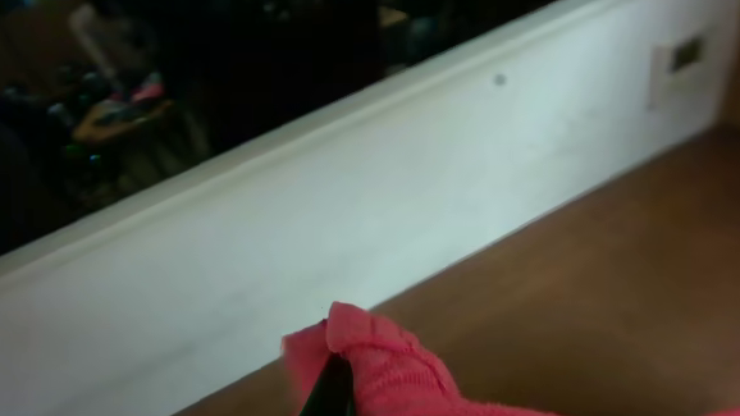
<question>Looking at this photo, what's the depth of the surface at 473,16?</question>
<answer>27.7 inches</answer>
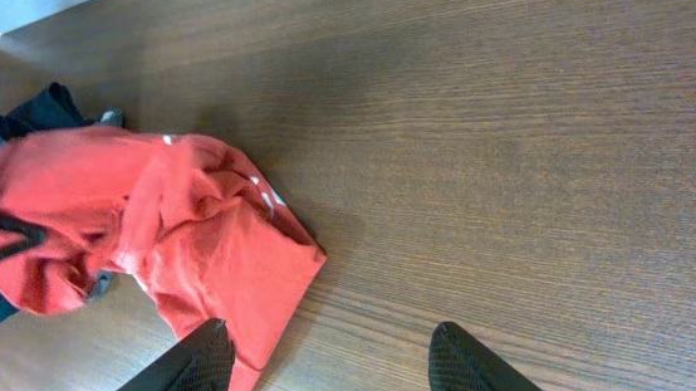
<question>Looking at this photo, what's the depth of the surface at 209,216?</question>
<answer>14.4 inches</answer>
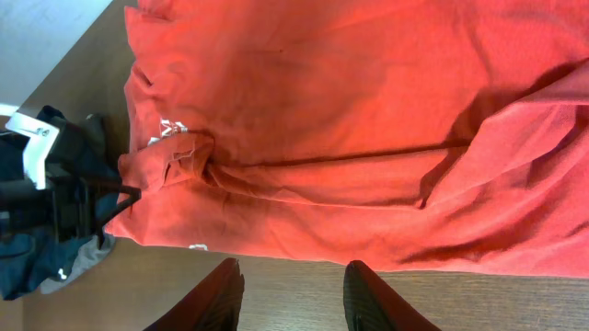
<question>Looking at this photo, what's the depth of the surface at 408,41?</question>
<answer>9.7 inches</answer>
